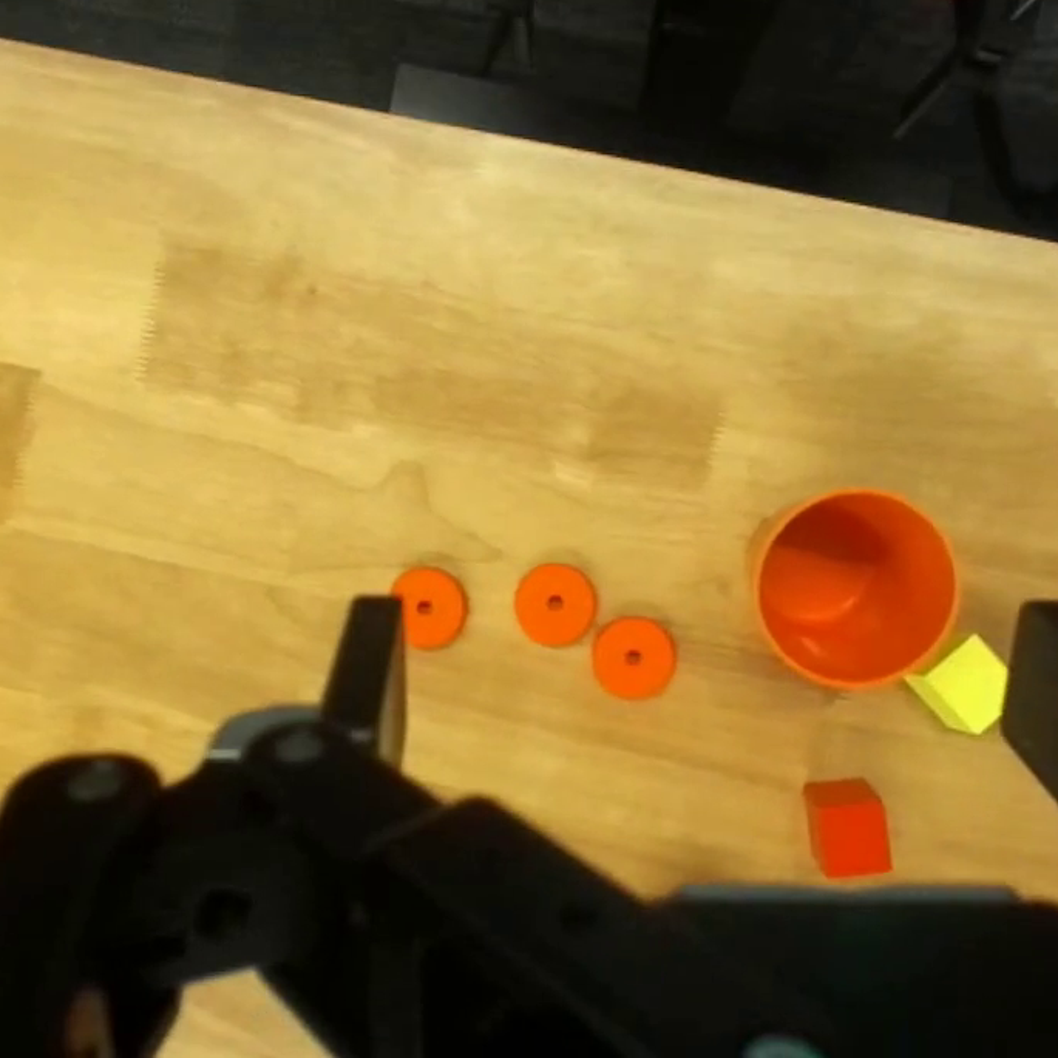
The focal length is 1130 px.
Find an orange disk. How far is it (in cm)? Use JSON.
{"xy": [553, 592], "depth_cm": 51.5}
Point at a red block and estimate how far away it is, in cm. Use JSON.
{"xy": [840, 800], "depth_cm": 49.5}
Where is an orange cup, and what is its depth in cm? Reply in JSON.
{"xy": [854, 584], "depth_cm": 50.8}
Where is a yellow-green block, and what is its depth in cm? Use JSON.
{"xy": [964, 681], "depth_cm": 48.8}
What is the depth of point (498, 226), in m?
0.518
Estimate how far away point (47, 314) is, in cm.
53.2
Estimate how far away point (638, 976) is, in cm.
7.7
